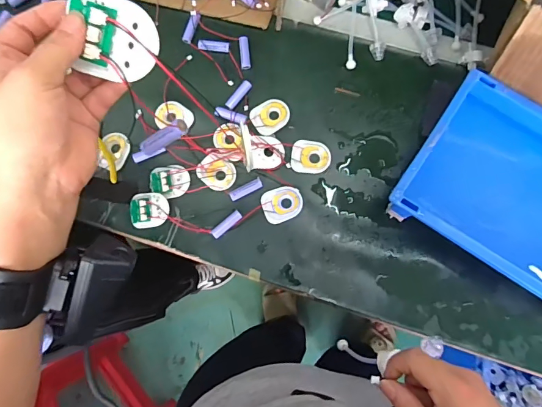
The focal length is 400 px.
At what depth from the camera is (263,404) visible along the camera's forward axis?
37.1 cm

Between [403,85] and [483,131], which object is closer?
[483,131]

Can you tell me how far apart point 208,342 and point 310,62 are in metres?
1.036

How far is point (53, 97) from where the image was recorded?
0.706 feet

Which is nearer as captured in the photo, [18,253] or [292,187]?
[18,253]

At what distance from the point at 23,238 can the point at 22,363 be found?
0.268 ft

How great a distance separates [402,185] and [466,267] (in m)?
0.171

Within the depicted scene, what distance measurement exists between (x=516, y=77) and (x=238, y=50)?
400 mm

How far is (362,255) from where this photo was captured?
22.86 inches

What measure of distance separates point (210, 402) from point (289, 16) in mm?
572

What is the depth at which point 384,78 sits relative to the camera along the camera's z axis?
63.8cm

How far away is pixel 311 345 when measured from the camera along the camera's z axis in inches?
49.73

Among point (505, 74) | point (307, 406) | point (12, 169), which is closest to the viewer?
point (12, 169)

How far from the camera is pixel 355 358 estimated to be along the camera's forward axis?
0.565 meters

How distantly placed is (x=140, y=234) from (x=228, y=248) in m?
0.139

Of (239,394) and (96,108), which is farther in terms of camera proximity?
(239,394)

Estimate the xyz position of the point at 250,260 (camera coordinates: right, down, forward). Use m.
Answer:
(-0.030, 0.082, 0.592)

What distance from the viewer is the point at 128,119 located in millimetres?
632

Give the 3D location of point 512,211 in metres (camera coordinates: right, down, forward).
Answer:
(0.343, 0.010, 0.569)

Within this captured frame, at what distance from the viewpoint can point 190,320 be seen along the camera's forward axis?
1381mm

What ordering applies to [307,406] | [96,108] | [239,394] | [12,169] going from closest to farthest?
1. [12,169]
2. [96,108]
3. [307,406]
4. [239,394]

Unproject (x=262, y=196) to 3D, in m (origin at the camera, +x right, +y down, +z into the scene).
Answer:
(-0.013, -0.012, 0.595)

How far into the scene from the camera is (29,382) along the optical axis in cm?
25.8
